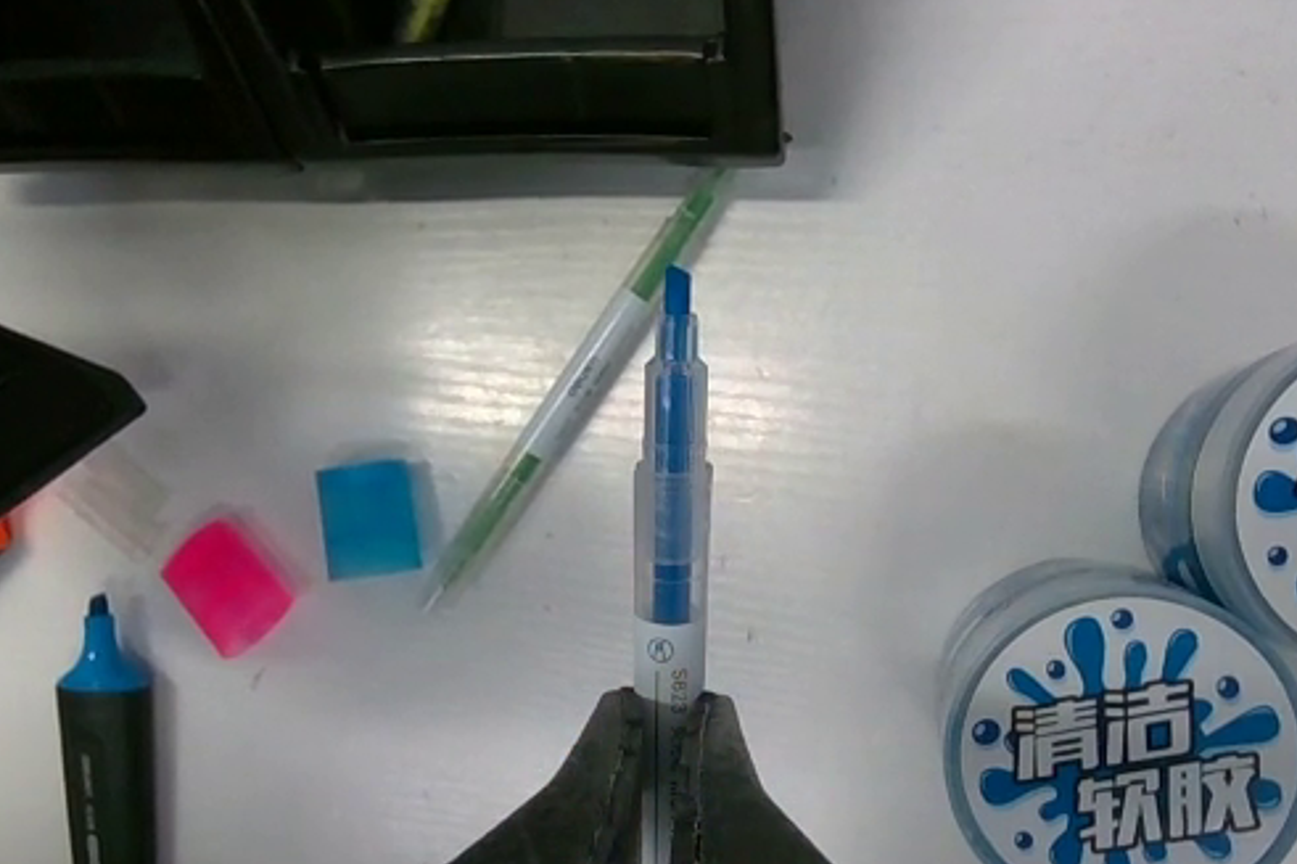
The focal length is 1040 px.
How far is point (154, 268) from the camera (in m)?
0.294
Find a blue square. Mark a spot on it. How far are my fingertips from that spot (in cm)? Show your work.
Where the fingertips would meet: at (669, 722), depth ≈ 14.9 cm
Blue square: at (365, 503), depth ≈ 27.6 cm
Ahead = object depth - fingertip depth = 27.6 - 14.9 = 12.7 cm
Right of the fingertips ≈ -8.6 cm
Down from the fingertips ≈ -4.2 cm
Straight-line distance = √(ahead² + right² + down²) = √(12.7² + (-8.6)² + (-4.2)²) = 15.9 cm
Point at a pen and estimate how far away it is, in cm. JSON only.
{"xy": [585, 384], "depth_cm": 27.0}
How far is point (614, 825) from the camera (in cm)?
9.5
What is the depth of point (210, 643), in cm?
30.2
